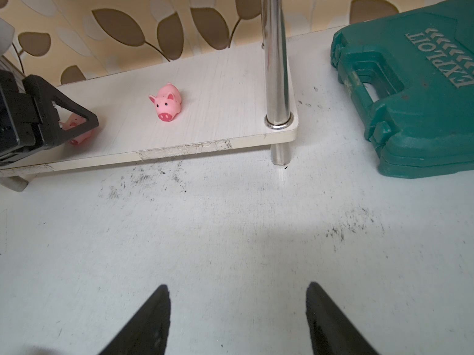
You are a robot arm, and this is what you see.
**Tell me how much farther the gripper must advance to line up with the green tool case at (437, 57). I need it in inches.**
8.0 in

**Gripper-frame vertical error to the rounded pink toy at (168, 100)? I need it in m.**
Up 0.055 m

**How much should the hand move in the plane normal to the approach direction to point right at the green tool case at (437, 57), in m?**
Right 0.228 m, up 0.100 m

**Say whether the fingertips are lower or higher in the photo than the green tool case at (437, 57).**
Lower

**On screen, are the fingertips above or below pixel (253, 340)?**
Above

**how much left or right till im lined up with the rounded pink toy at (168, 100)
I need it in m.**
Left 0.087 m

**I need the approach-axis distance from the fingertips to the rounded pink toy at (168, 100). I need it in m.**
0.221 m

